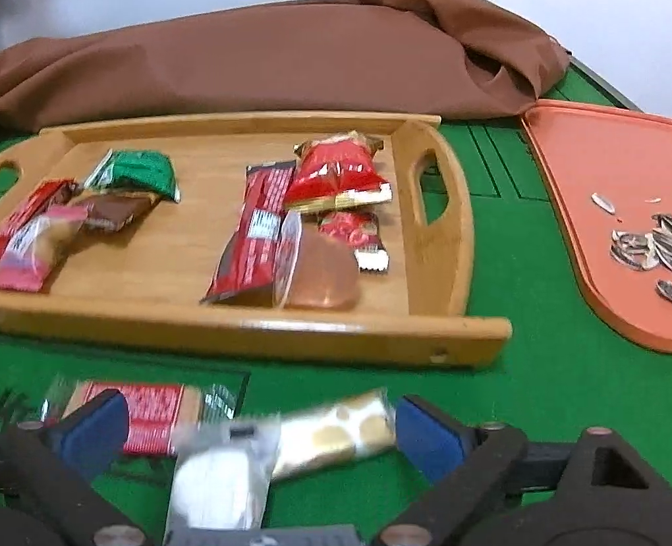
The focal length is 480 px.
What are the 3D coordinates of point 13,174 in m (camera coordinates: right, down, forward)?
(-0.316, -0.101, 0.405)

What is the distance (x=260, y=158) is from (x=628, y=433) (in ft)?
1.026

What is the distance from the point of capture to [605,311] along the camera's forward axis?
0.804ft

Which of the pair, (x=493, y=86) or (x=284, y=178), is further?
(x=493, y=86)

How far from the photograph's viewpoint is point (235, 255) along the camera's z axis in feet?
0.825

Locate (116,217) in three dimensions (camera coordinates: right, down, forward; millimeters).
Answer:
(-133, -35, 279)

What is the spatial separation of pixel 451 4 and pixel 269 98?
28.8 centimetres

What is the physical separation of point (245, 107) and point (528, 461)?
1.412ft

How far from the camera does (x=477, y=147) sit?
16.52 inches

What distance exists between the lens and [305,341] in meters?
0.214

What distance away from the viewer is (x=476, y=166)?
39.0 centimetres

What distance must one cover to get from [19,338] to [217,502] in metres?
0.165

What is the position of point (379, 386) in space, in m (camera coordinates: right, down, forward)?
(0.020, 0.051, 0.218)

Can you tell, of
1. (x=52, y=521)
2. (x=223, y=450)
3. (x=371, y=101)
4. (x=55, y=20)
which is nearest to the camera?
(x=52, y=521)

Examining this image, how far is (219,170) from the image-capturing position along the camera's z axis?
35.8 cm

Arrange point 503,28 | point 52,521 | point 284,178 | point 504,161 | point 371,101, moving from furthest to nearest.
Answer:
point 503,28, point 371,101, point 504,161, point 284,178, point 52,521

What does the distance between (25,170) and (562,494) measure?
435mm

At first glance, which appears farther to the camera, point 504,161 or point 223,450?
point 504,161

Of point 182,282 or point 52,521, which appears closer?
point 52,521

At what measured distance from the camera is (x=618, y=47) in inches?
33.41

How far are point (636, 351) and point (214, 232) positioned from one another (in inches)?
10.17

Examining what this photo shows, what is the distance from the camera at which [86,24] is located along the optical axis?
0.902 m

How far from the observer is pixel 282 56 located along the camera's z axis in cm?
47.5
